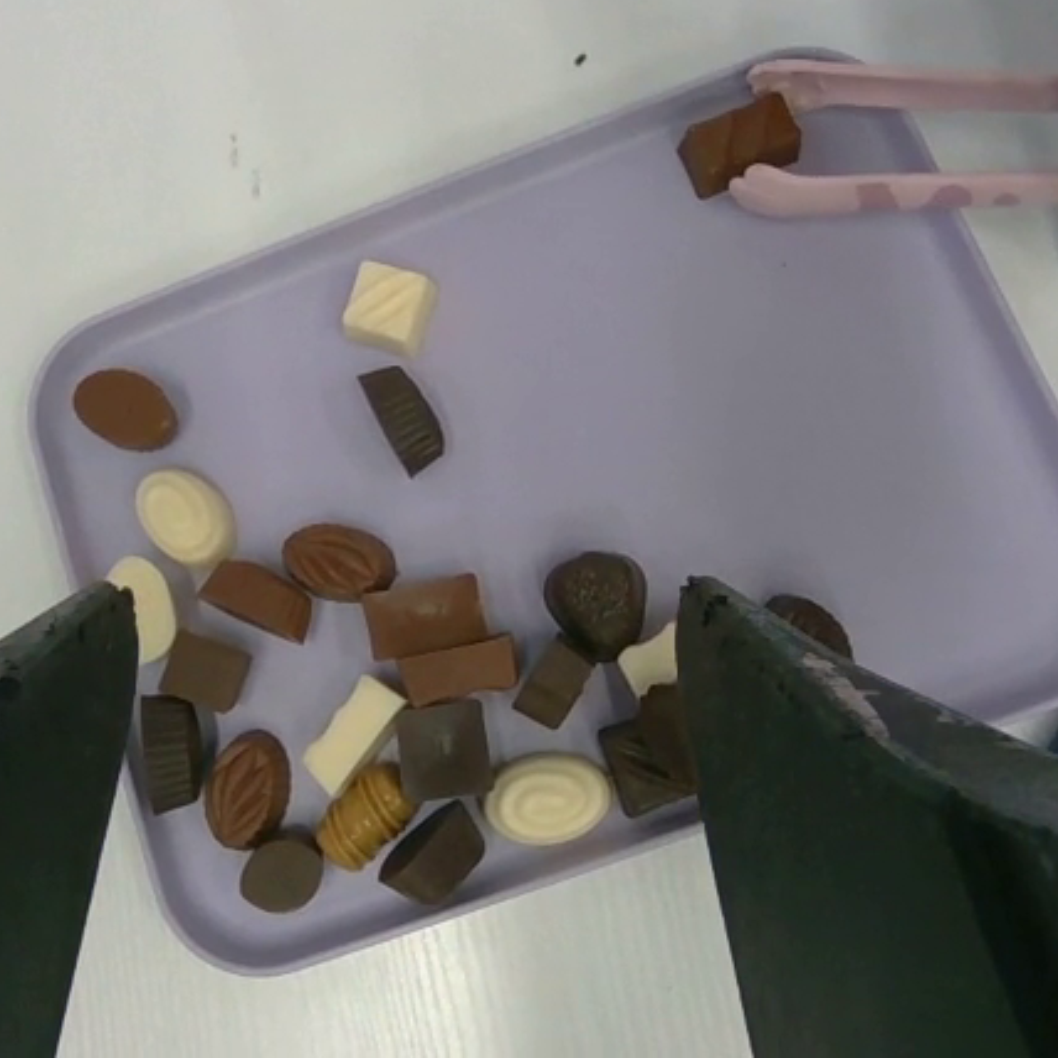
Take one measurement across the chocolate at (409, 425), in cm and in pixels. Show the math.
Real span ≈ 3.6 cm
Edge pixels: (378, 369), (431, 464)
Apparent span = √((431 - 378)² + (464 - 369)²) = 109 px
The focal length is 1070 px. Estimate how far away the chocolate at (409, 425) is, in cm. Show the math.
Distance from the camera = focal length × real span / apparent span = 1070 × 3.6 / 109 = 35.3 cm
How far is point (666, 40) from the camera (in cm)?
36.9
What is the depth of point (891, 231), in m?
0.34
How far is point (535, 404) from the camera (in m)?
0.35
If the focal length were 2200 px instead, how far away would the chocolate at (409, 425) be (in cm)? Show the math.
Distance from the camera = focal length × real span / apparent span = 2200 × 3.6 / 109 = 72.7 cm
